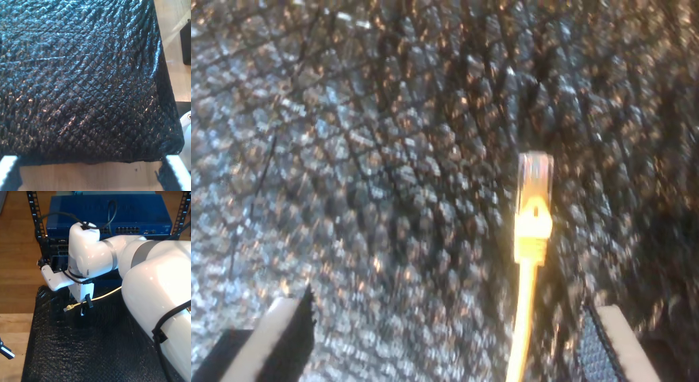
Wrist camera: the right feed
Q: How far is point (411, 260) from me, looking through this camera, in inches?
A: 7.2
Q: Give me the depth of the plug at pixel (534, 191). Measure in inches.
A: 6.6
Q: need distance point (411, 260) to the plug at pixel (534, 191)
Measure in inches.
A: 2.1
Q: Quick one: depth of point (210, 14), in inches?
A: 6.1
